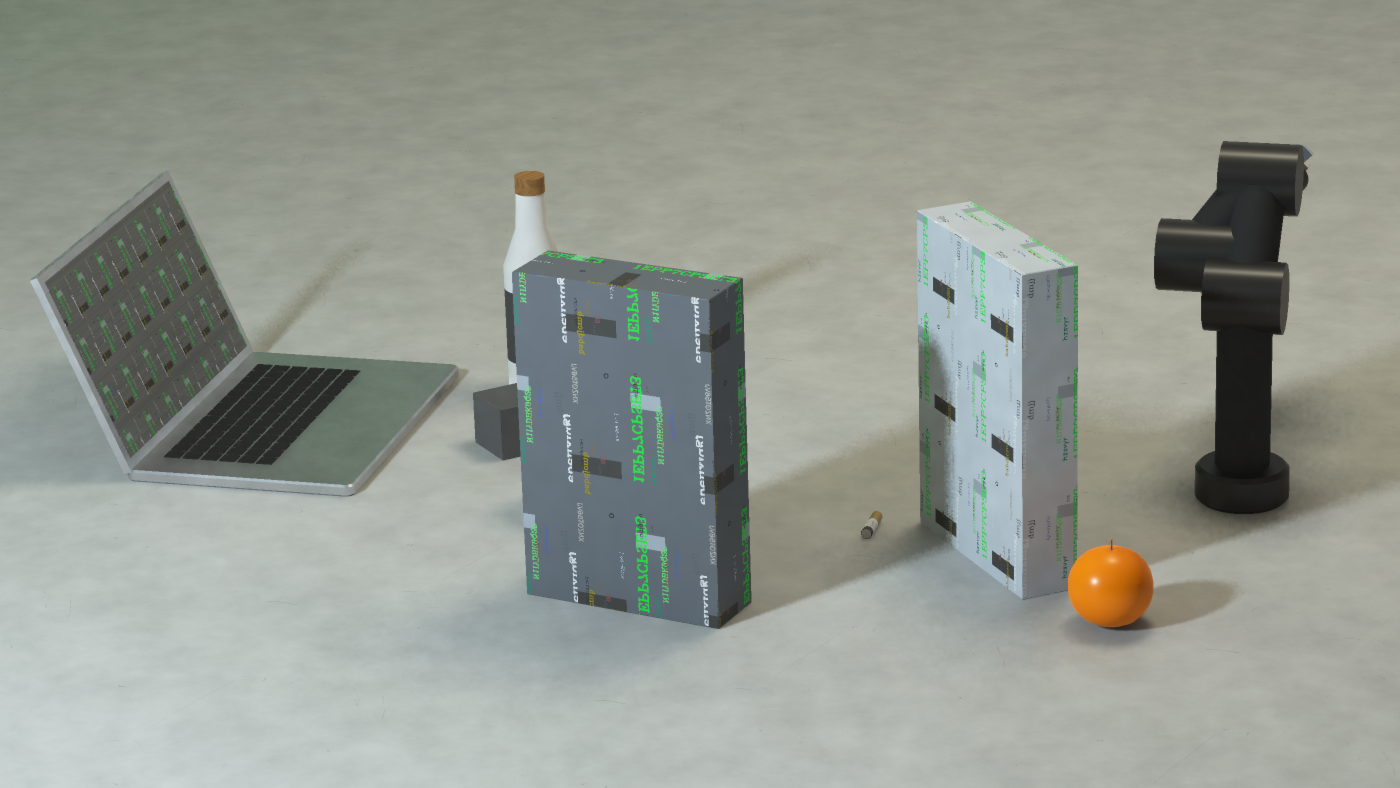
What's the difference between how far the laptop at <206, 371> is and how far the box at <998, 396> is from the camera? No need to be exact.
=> ~0.5 meters
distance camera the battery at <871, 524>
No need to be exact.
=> ~3.8 meters
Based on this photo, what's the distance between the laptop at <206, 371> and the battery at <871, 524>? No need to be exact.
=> ~0.8 meters
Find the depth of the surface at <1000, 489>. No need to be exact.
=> ~3.7 meters
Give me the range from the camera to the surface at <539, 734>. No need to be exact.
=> ~3.5 meters
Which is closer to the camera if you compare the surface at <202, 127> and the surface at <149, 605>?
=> the surface at <149, 605>
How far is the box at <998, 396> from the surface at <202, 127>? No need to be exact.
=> ~1.7 meters
